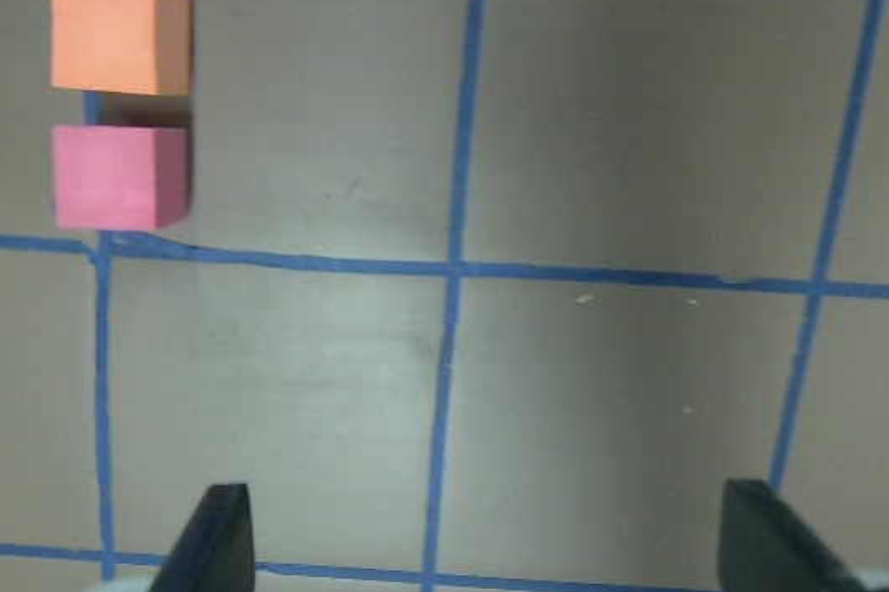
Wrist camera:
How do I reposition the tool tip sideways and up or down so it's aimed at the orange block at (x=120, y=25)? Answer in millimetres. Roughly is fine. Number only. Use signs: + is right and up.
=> (-180, 132)
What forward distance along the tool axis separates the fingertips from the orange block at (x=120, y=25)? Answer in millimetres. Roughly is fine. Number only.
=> 280
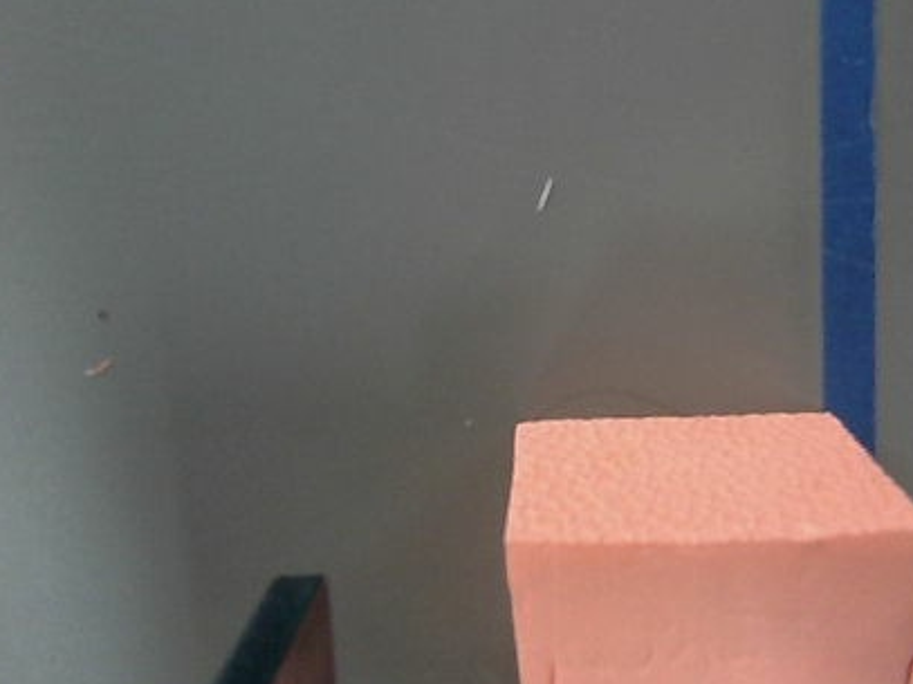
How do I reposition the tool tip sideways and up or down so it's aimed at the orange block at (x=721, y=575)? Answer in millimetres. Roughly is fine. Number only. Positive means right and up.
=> (9, 12)
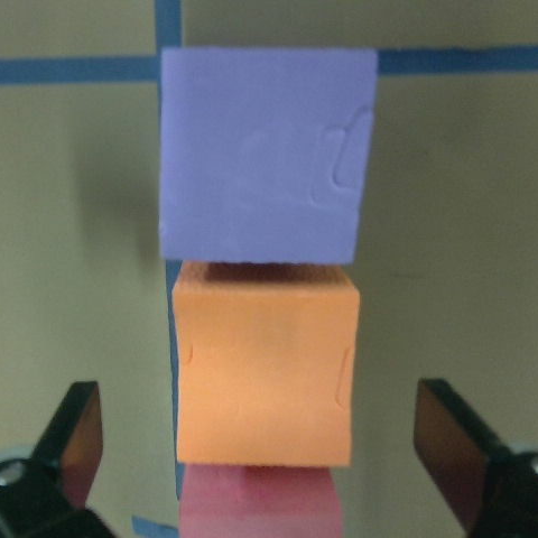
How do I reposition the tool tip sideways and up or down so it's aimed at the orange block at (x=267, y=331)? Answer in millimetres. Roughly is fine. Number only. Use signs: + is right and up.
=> (3, 18)
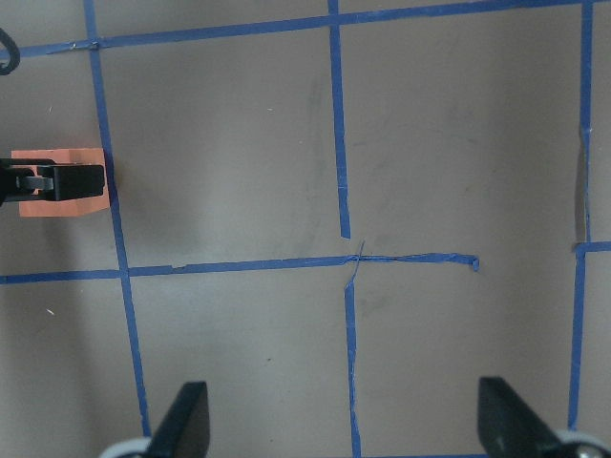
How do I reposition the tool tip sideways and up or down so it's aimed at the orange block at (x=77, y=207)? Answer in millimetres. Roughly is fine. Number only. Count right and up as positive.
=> (-228, 52)
